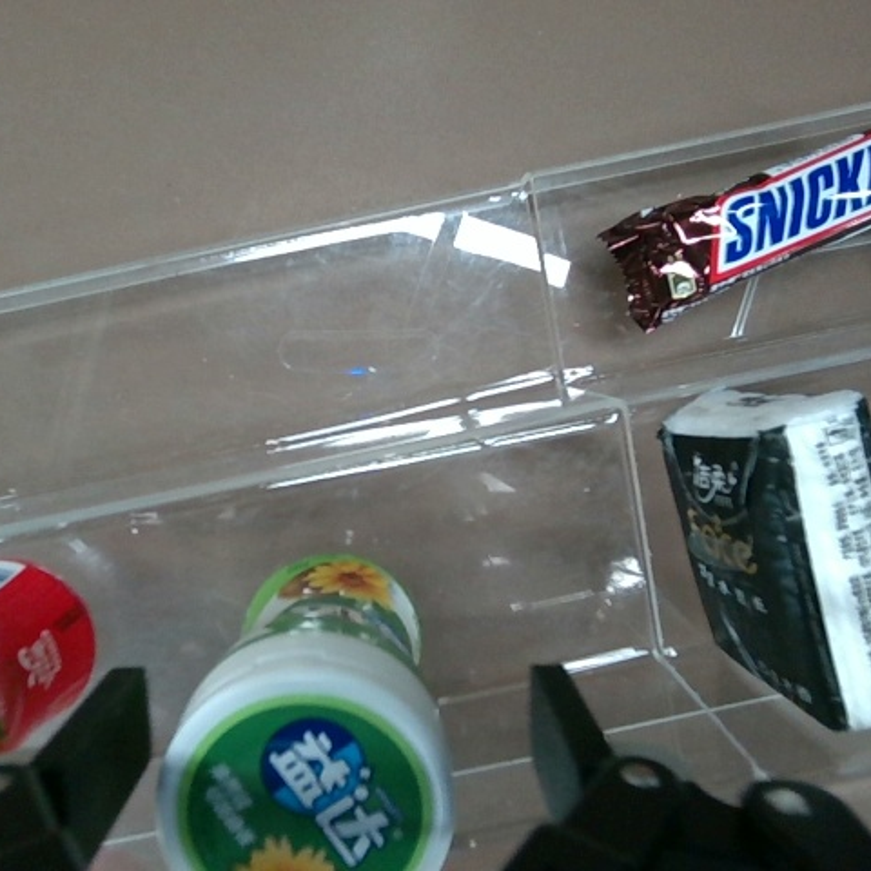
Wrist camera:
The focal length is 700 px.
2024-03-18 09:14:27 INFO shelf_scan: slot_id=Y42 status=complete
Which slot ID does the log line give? The log line gives the slot ID as Y42.
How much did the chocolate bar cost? I can't tell what the chocolate bar cost, as no price can be seen in the photo.
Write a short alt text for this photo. A robot gripper's view of packaged goods in and around clear plastic trays on a brown surface.
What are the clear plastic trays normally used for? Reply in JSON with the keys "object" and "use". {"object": "clear plastic trays", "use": "holding and sorting small items"}
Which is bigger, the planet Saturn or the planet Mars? Saturn is bigger.
